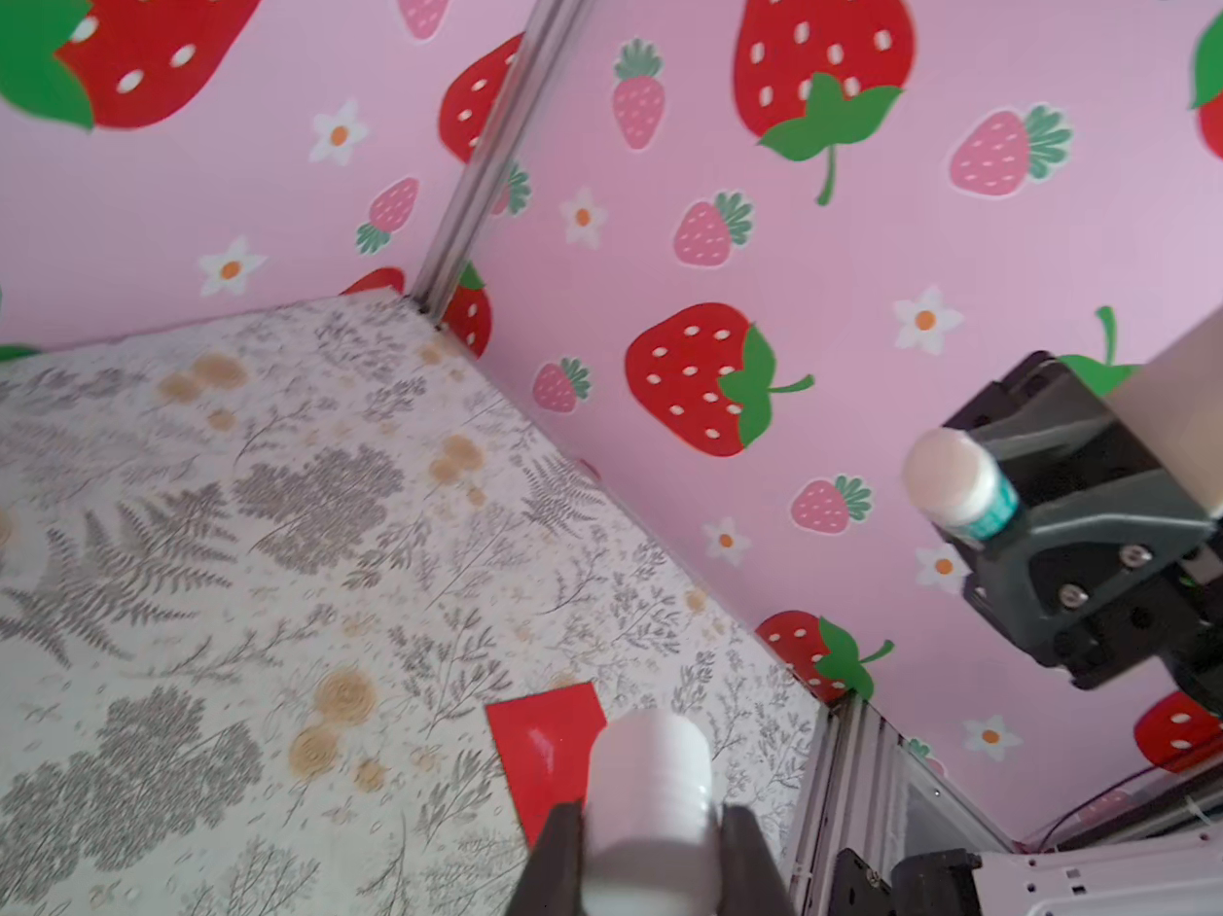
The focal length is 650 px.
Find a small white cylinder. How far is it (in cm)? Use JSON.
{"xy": [648, 855], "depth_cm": 8.1}
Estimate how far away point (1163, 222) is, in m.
0.539
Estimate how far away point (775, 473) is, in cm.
74.6
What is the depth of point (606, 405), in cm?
80.3
